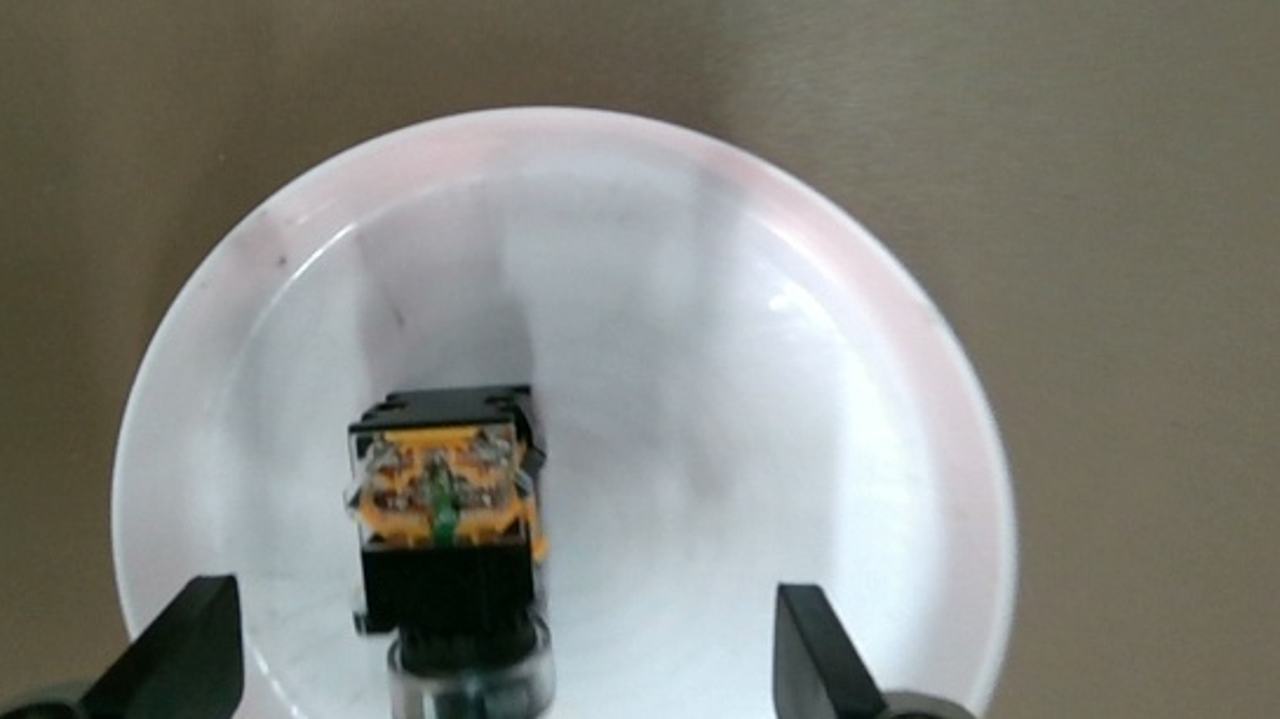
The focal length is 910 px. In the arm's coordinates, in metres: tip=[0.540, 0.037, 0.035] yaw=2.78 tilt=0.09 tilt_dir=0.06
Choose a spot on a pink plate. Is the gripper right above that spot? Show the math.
Pink plate: at (759, 412)
Going straight down, the gripper lands at: (525, 572)
Error right in the picture ≈ 0.047 m
Error up in the picture ≈ 0.024 m
Picture right, in the arm's axes = (cos(yaw), sin(yaw)) = (cos(2.78), sin(2.78)) = (-0.935, 0.354)
Picture up, in the arm's axes = (-sin(yaw), cos(yaw)) = (-0.354, -0.935)
Move = error right · picture right + error up · picture up = 0.047 · (-0.935, 0.354) + 0.024 · (-0.354, -0.935) = (-0.052, -0.006) m
Target = tip + move = (0.540, 0.037) + (-0.052, -0.006) = (0.488, 0.031) m
Distance to move = √((-0.052)² + (-0.006)²) = 0.052 m
Lined up (within 0.02 m)? 0.052 ≥ 0.02, so no
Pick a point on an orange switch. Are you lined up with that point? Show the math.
Orange switch: at (445, 518)
Going straight down, the gripper lands at: (525, 572)
Error right in the picture ≈ -0.015 m
Error up in the picture ≈ 0.010 m
Picture right, in the arm's axes = (cos(yaw), sin(yaw)) = (cos(2.78), sin(2.78)) = (-0.935, 0.354)
Picture up, in the arm's axes = (-sin(yaw), cos(yaw)) = (-0.354, -0.935)
Move = error right · picture right + error up · picture up = -0.015 · (-0.935, 0.354) + 0.010 · (-0.354, -0.935) = (0.010, -0.015) m
Target = tip + move = (0.540, 0.037) + (0.010, -0.015) = (0.550, 0.022) m
Distance to move = √(0.010² + (-0.015)²) = 0.018 m
Lined up (within 0.02 m)? 0.018 < 0.02, so yes
